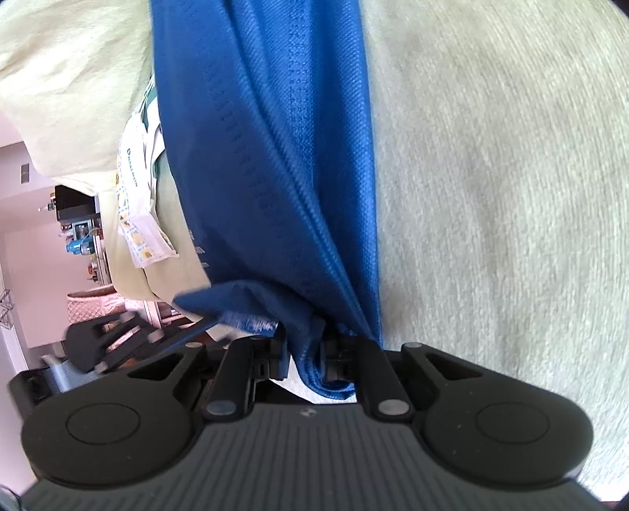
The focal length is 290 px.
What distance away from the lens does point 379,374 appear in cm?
7.2

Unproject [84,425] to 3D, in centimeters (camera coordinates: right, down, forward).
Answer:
(-4.8, 3.6, 4.1)

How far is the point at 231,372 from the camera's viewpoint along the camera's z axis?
73mm

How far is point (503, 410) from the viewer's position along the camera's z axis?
0.049m

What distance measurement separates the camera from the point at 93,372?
0.229 metres

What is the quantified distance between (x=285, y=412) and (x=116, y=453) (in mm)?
37

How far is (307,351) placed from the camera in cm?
11.8

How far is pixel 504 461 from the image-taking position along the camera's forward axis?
35 millimetres

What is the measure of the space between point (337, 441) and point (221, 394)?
0.030m

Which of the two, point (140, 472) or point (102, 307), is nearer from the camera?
point (140, 472)

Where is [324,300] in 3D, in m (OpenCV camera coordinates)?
(0.006, 0.019, 0.126)

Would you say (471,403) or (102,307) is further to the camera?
(102,307)

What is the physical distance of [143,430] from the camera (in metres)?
0.045

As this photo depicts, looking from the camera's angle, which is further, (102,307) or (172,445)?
(102,307)

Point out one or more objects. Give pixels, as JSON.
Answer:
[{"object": "white printed packet", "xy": [137, 196]}, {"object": "bag", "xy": [267, 157]}]

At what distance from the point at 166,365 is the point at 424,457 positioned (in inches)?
2.83

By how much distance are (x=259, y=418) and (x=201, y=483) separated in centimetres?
2.1

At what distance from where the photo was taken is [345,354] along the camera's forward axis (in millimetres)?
97
